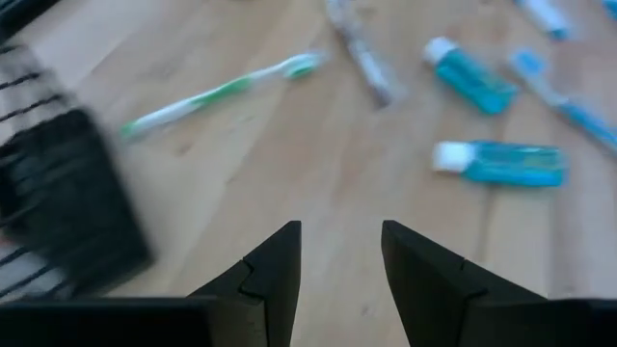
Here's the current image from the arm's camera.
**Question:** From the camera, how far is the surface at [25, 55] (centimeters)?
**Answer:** 31.4 cm

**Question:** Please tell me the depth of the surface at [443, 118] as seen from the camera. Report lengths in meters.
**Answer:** 0.274 m

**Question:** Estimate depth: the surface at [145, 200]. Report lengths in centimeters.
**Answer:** 23.5 cm

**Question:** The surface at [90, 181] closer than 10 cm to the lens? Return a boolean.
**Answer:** false

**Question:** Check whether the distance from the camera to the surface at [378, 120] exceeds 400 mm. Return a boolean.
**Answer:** false

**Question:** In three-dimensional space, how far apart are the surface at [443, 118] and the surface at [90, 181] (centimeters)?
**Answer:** 28.9 cm

